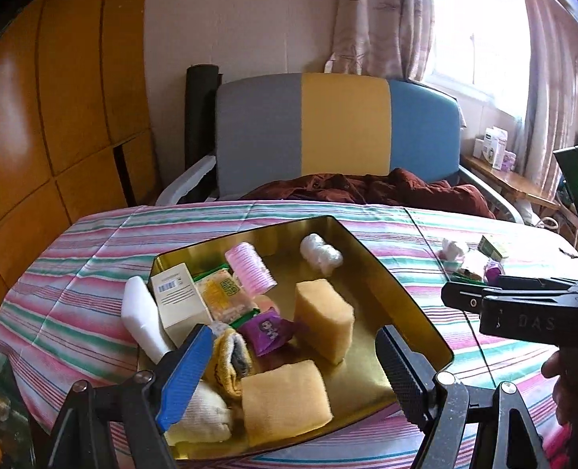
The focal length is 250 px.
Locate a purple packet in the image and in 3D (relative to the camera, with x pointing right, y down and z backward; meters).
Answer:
(269,334), at (-0.019, 0.095, -0.220)

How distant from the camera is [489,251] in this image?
0.368 m

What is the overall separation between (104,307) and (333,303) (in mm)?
343

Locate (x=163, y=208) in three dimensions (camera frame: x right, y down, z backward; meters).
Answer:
(-0.318, -0.072, -0.562)

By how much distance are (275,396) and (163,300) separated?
0.528ft

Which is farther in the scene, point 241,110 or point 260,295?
point 241,110

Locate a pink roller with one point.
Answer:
[251, 266]

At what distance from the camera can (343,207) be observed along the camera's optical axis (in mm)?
519

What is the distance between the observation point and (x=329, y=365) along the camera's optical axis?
0.721 feet

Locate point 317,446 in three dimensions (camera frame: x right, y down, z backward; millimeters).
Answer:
(24, 178, -147)

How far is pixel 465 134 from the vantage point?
1122mm

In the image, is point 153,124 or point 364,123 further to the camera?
point 153,124

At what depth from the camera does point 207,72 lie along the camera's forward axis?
953 mm

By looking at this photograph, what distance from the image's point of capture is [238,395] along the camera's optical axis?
0.173 metres

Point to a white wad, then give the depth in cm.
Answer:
[321,252], 31.9 cm

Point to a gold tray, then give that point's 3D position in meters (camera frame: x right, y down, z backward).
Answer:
[398,296], at (0.122, 0.066, -0.244)

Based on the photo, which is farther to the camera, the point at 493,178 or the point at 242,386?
the point at 493,178

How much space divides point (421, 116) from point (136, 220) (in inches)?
44.87

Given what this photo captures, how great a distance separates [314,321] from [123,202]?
3.894ft

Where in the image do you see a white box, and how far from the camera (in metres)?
(180, 300), 0.238 metres

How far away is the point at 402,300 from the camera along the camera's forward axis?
0.238 m

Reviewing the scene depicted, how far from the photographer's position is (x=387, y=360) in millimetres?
89
